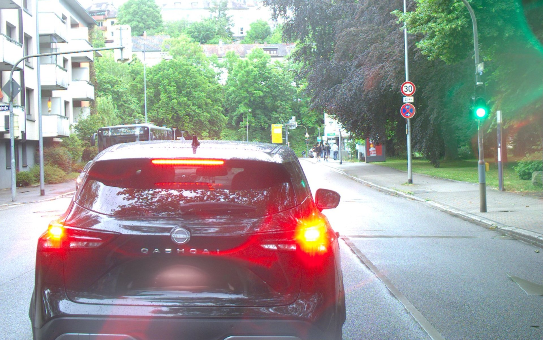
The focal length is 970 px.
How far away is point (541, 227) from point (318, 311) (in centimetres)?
1430

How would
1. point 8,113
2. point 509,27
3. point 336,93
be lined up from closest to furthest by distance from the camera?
1. point 509,27
2. point 8,113
3. point 336,93

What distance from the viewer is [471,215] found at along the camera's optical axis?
920 inches

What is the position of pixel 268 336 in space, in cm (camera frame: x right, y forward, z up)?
(-1, 510, -89)

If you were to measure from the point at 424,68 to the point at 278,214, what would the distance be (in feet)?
140

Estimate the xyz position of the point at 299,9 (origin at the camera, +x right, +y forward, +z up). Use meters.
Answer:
(2.01, 64.74, 10.39)

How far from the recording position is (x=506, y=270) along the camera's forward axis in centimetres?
1295

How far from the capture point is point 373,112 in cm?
6353

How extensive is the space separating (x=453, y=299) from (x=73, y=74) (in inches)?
1884

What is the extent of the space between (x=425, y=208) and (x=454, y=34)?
815cm

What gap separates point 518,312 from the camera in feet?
31.1

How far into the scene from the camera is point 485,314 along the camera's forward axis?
9.33 m

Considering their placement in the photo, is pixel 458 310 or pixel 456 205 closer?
pixel 458 310

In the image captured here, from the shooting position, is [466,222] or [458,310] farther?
[466,222]

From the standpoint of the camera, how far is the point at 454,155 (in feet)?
204

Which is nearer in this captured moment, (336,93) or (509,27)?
(509,27)

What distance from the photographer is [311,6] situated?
63.3 metres

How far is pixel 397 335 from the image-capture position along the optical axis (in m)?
8.34

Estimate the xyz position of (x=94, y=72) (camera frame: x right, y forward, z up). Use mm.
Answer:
(-12237, 67732, 6490)

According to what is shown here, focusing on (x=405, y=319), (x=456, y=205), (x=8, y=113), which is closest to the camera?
(x=405, y=319)

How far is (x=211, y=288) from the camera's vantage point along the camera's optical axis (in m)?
5.14

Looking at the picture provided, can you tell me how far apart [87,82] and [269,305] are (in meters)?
62.0

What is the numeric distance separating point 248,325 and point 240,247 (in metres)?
0.41
